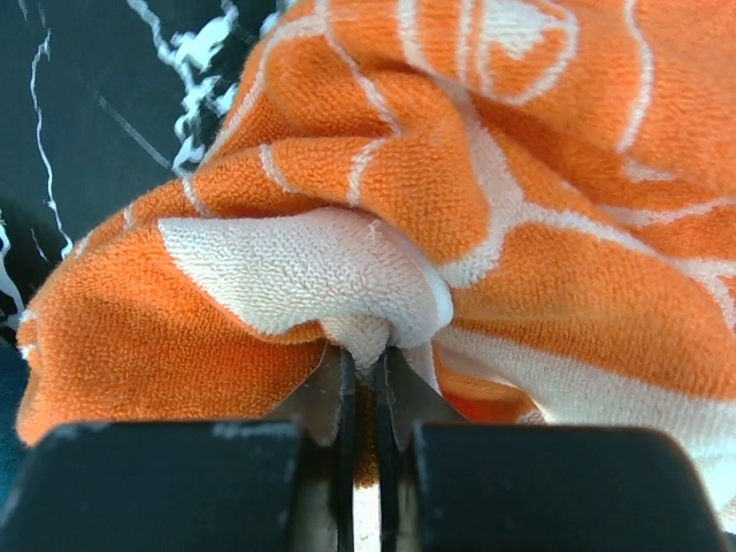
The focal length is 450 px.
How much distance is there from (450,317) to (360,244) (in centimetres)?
2.9

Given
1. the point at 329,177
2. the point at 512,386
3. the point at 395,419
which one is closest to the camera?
the point at 395,419

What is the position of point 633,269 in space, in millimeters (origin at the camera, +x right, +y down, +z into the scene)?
(60, -3, 103)

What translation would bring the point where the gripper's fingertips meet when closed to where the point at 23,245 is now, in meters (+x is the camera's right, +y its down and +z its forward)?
(-0.137, -0.033, 0.028)

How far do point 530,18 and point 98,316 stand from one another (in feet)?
0.400

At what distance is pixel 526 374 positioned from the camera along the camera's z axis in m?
0.117

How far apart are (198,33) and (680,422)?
0.169 m

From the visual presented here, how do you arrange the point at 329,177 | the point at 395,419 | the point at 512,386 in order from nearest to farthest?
the point at 395,419, the point at 329,177, the point at 512,386

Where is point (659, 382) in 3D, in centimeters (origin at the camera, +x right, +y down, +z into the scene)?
(6.9, 2.4, 10.7)

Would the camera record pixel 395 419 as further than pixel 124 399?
No

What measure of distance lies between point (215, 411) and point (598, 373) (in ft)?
0.316

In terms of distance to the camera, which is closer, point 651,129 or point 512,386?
point 651,129

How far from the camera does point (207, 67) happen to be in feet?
0.453

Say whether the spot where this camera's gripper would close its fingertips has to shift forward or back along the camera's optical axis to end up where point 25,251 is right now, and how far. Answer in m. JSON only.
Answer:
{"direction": "forward", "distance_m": 0.028}

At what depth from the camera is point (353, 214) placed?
0.107m

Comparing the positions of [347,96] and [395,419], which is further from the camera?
[347,96]

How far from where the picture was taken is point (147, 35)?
138 millimetres

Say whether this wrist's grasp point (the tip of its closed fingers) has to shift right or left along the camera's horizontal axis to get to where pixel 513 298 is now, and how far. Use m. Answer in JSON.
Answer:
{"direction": "right", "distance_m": 0.034}

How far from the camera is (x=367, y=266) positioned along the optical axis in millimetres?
101

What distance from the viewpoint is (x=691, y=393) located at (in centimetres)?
10.5

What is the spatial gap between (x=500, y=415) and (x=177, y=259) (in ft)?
0.319

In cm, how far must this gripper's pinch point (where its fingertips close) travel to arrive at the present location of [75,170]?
12.1

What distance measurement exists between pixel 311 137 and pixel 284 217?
20mm

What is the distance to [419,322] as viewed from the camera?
0.106 m

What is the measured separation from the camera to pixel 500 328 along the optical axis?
11.4 cm

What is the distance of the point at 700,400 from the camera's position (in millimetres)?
104

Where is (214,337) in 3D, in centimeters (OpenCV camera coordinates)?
(-4.0, 1.4, 11.3)
